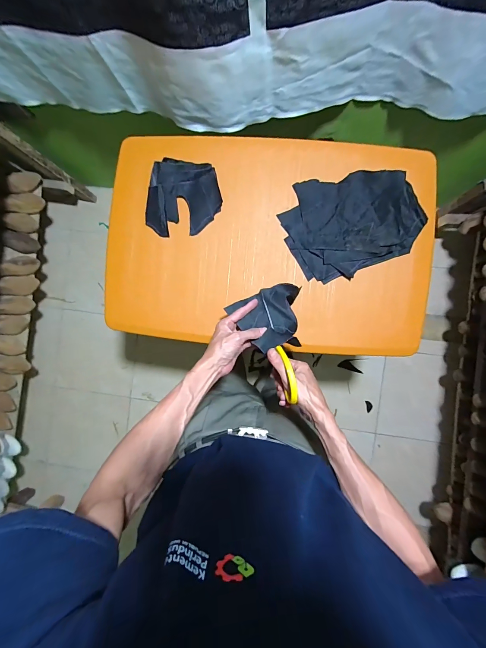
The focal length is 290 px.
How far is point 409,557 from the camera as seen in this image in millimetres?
367

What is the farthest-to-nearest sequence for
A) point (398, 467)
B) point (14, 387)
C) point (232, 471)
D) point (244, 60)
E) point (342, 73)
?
point (398, 467) > point (14, 387) > point (342, 73) > point (244, 60) > point (232, 471)

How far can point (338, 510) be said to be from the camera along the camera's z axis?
0.322 meters

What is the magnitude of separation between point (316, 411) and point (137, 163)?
2.181 ft

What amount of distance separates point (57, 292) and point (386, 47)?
1.633 meters

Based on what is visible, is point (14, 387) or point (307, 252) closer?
point (307, 252)

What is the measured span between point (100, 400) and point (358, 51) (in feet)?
5.839

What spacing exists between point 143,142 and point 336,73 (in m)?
0.472

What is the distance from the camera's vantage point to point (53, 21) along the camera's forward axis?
0.562 meters

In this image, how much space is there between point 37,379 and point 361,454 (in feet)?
5.583

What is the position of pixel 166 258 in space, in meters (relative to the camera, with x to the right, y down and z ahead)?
(-0.182, -0.156, 0.682)

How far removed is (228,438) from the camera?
47.9 cm

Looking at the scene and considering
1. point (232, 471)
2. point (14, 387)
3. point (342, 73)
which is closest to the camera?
point (232, 471)

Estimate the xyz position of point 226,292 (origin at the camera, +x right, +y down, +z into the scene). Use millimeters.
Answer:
(-39, -75, 676)

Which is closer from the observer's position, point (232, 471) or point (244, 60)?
point (232, 471)

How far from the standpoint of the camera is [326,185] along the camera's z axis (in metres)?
0.660

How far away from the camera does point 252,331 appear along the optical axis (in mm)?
544

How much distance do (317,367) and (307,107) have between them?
1036 millimetres

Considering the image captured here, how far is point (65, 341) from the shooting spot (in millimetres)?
1556

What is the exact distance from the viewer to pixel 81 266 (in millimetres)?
1541

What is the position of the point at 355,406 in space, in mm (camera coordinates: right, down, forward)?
(548, 403, 1391)

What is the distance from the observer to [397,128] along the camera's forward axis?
31.86 inches
